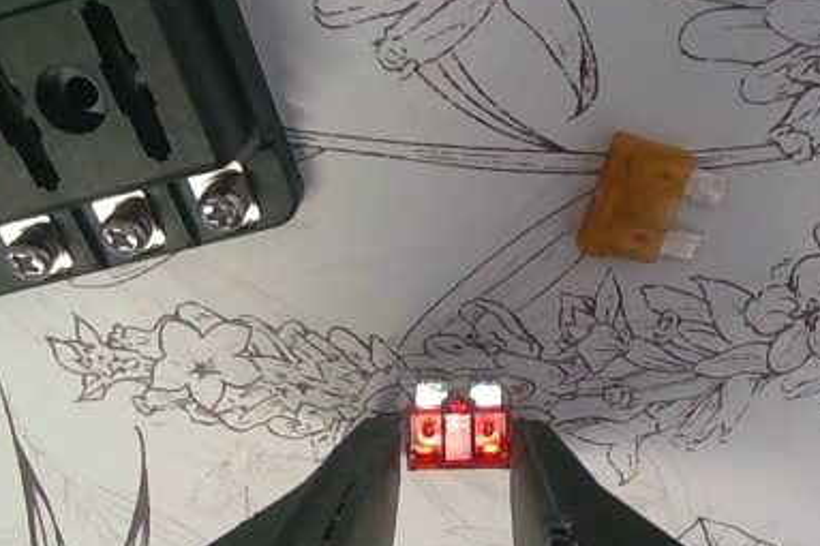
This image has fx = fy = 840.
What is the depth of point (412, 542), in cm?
16.6
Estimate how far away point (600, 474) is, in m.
0.16
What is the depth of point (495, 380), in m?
0.15
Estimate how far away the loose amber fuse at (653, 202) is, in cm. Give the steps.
Actual size: about 1.8 cm
Endpoints: (633, 258), (674, 148)
Apparent size = sqrt((674 - 633)^2 + (258 - 148)^2) = 117 px
Depth = focal length * actual size / apparent size = 840 * 1.8 / 117 = 12.9 cm
